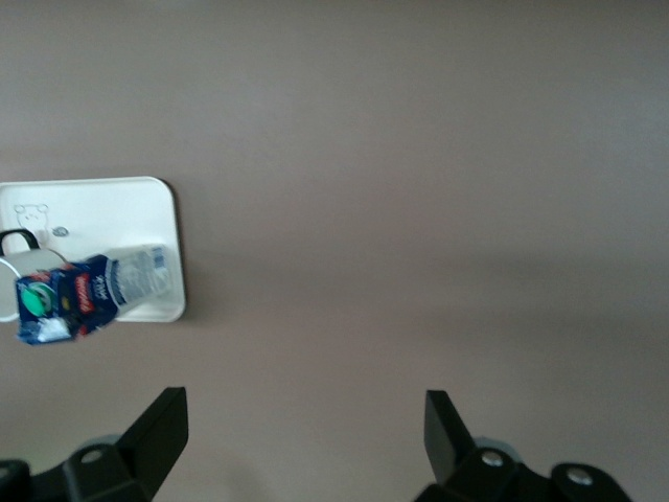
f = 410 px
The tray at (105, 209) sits 23.9 inches from the camera.
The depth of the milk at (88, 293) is 18.4 inches.
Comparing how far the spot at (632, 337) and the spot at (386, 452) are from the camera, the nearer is the spot at (632, 337).
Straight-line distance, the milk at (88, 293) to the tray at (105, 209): 7.4 inches.
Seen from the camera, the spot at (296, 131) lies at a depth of 21.5 inches.
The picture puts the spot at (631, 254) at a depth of 20.3 inches.
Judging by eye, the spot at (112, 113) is 22.7 inches from the camera.
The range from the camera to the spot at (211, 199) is 22.9 inches.
